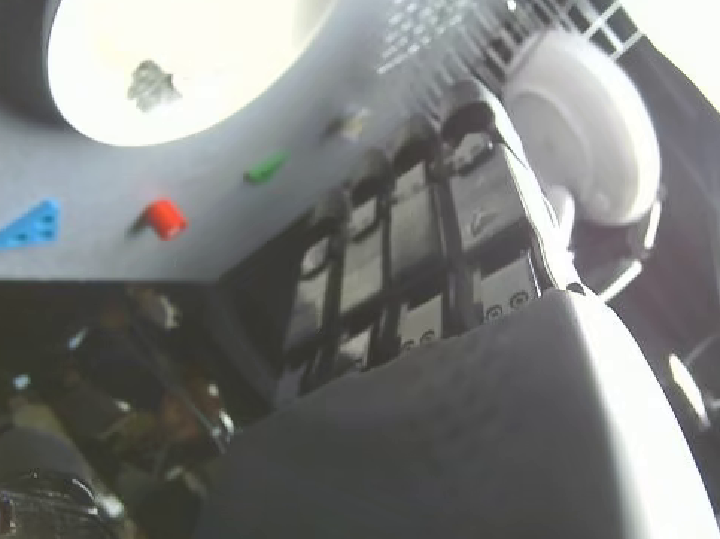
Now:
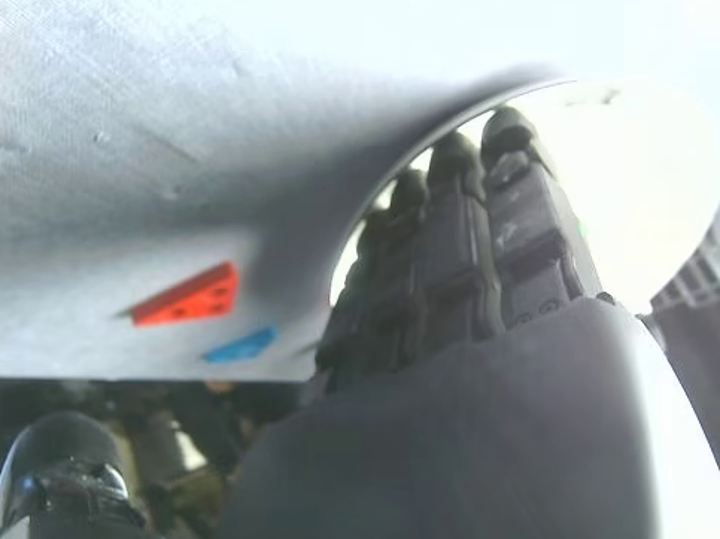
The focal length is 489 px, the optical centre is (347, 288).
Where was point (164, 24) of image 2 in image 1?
out of view
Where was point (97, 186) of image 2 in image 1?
out of view
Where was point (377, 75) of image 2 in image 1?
out of view
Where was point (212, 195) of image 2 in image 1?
out of view
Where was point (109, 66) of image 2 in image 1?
out of view
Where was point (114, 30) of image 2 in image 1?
out of view
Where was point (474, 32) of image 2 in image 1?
out of view
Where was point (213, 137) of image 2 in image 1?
out of view
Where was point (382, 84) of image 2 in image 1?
out of view
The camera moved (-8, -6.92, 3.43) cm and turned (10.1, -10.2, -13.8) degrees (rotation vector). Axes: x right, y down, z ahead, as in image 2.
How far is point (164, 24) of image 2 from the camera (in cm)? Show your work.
In image 1: out of view, so can't triangulate
Depth ≈ 9.9 cm
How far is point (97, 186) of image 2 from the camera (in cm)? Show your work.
In image 1: out of view, so can't triangulate
Depth ≈ 13.6 cm
